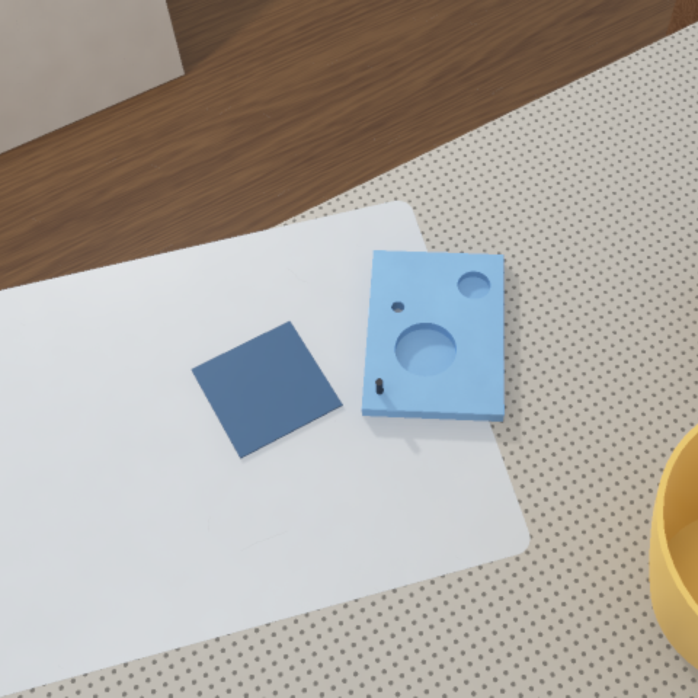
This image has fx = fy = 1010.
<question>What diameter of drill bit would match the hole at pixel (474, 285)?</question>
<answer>3.0 cm.</answer>
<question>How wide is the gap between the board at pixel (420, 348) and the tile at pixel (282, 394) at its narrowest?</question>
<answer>1.7 cm.</answer>
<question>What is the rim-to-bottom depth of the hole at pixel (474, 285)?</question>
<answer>0.9 cm.</answer>
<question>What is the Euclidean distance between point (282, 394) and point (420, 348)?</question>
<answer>12.8 cm.</answer>
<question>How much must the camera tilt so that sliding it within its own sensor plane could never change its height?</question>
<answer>30°.</answer>
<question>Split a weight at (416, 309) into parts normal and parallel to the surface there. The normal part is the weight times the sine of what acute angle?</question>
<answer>90°.</answer>
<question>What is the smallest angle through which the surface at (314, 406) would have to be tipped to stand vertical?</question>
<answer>90°.</answer>
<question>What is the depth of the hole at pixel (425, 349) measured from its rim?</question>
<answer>1.1 cm.</answer>
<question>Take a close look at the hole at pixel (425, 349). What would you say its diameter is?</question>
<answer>5.4 cm.</answer>
